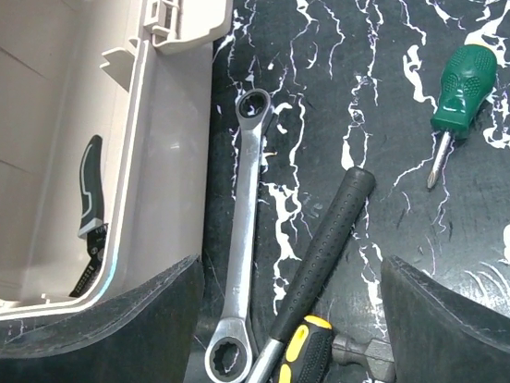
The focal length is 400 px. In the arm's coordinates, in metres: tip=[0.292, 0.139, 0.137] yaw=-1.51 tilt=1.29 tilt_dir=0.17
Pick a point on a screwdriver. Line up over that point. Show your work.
Screwdriver: at (469, 70)
Where the gripper would land: (360, 312)
Error right in the image ≈ 0.088 m
Error up in the image ≈ 0.141 m
Image right, in the arm's axes = (cos(yaw), sin(yaw)) = (cos(-1.51), sin(-1.51)) = (0.061, -0.998)
Image up, in the arm's axes = (-sin(yaw), cos(yaw)) = (0.998, 0.061)
Move = error right × image right + error up × image up = 0.088 × (0.061, -0.998) + 0.141 × (0.998, 0.061) = (0.146, -0.079) m
Target = tip + move = (0.292, 0.139) + (0.146, -0.079) = (0.438, 0.060) m
Distance to move = √(0.146² + (-0.079)²) = 0.166 m
Lined up before moving (within 0.02 m)? 0.166 ≥ 0.02, so no
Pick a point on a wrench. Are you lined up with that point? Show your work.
Wrench: at (230, 338)
Where the gripper would land: (360, 312)
Error right in the image ≈ -0.087 m
Error up in the image ≈ -0.014 m
Image right, in the arm's axes = (cos(yaw), sin(yaw)) = (cos(-1.51), sin(-1.51)) = (0.061, -0.998)
Image up, in the arm's axes = (-sin(yaw), cos(yaw)) = (0.998, 0.061)
Move = error right × image right + error up × image up = -0.087 × (0.061, -0.998) + (-0.014) × (0.998, 0.061) = (-0.019, 0.086) m
Target = tip + move = (0.292, 0.139) + (-0.019, 0.086) = (0.273, 0.225) m
Distance to move = √((-0.019)² + 0.086²) = 0.088 m
Lined up (within 0.02 m)? 0.088 ≥ 0.02, so no
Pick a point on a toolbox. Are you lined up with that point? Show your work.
Toolbox: at (45, 66)
Where the gripper would land: (360, 312)
Error right in the image ≈ -0.304 m
Error up in the image ≈ 0.263 m
Image right, in the arm's axes = (cos(yaw), sin(yaw)) = (cos(-1.51), sin(-1.51)) = (0.061, -0.998)
Image up, in the arm's axes = (-sin(yaw), cos(yaw)) = (0.998, 0.061)
Move = error right × image right + error up × image up = -0.304 × (0.061, -0.998) + 0.263 × (0.998, 0.061) = (0.244, 0.319) m
Target = tip + move = (0.292, 0.139) + (0.244, 0.319) = (0.536, 0.458) m
Distance to move = √(0.244² + 0.319²) = 0.402 m
Lined up (within 0.02 m)? 0.402 ≥ 0.02, so no
